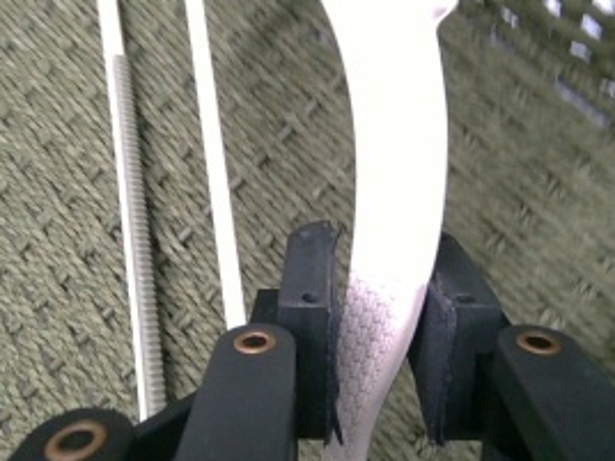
What distance separates the point at (120, 102) from the point at (414, 60)? Measure in centimeters.
Answer:
14.8 cm.
What distance separates the point at (547, 196) from the point at (398, 228)? Measure in centimeters.
Answer:
9.4 cm.
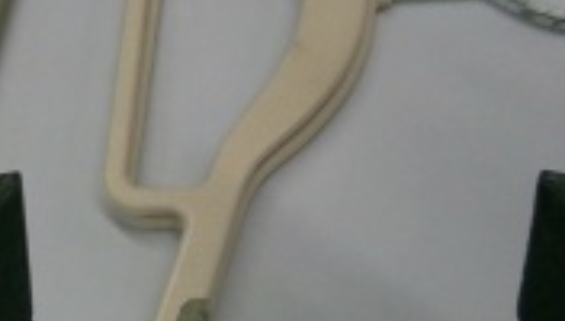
What distance separates the point at (296, 113) from the point at (17, 11)? Measure in centimeters.
Answer:
9.8 cm.
What distance separates the point at (412, 85) from the point at (264, 171)? Measure in centimeters.
Answer:
4.8 cm.
